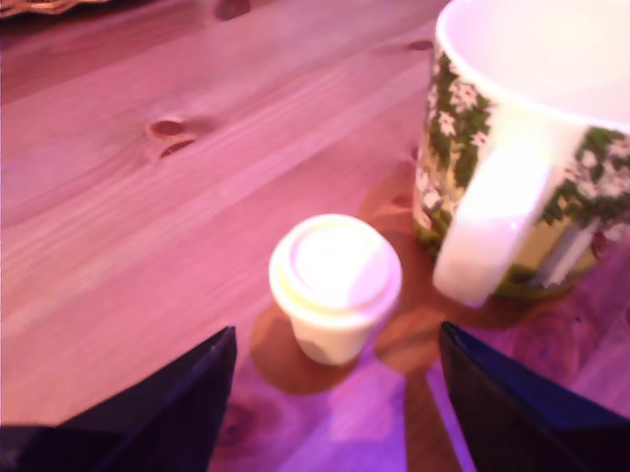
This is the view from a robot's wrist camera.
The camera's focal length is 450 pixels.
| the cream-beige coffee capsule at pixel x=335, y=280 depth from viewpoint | 4.6 inches |
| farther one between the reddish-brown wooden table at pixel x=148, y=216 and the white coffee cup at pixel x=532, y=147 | The reddish-brown wooden table |
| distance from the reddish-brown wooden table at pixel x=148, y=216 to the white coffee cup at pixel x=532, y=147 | 5.7 inches |
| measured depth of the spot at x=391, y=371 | 5.7 inches |
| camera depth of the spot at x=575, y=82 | 6.4 inches |
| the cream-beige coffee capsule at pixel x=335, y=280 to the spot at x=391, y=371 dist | 1.8 inches |
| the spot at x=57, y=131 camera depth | 8.7 inches |
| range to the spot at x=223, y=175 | 8.0 inches |
